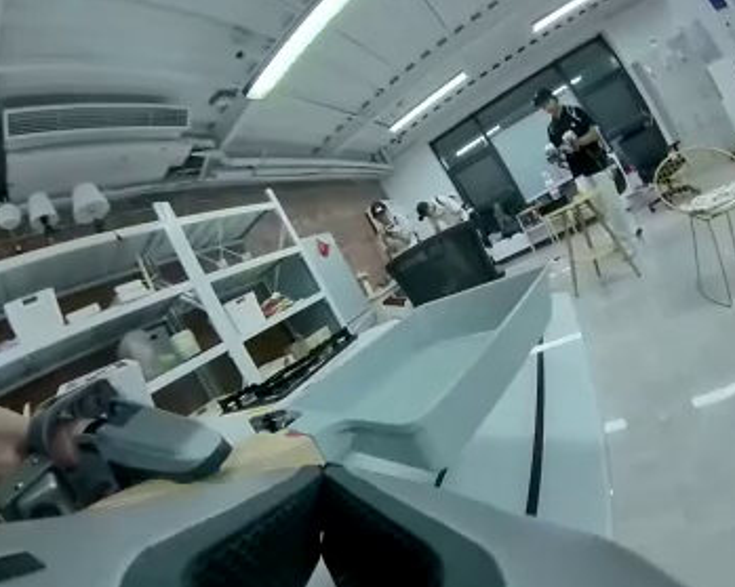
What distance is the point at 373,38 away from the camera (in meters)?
2.61

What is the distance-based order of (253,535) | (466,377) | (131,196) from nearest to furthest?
(253,535) → (466,377) → (131,196)

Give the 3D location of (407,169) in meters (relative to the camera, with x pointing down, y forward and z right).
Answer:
(-2.060, 5.155, 0.688)

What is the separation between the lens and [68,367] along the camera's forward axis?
1421 mm

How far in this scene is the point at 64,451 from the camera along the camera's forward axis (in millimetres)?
131

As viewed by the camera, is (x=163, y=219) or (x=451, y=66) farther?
(x=451, y=66)

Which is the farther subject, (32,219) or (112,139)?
(112,139)

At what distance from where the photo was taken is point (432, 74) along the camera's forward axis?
3484 mm

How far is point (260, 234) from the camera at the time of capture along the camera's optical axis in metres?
3.11

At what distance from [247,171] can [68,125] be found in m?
1.81

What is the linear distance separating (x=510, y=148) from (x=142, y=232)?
5083 millimetres

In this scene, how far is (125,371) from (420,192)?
540.0 cm

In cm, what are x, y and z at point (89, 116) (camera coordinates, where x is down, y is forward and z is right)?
(-110.7, 136.5, -163.5)

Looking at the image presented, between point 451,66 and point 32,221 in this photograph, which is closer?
point 32,221

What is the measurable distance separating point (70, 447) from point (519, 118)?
5751mm

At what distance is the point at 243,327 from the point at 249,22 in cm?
210.3

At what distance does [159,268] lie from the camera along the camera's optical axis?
2.12 metres

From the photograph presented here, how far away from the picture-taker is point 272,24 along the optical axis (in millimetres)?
1849

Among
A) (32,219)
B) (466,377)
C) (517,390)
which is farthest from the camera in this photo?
(32,219)

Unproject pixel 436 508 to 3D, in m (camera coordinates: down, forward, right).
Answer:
(0.065, 0.086, 0.023)

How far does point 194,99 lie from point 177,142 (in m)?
0.42

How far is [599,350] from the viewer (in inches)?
63.57

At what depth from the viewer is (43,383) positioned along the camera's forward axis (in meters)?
1.27
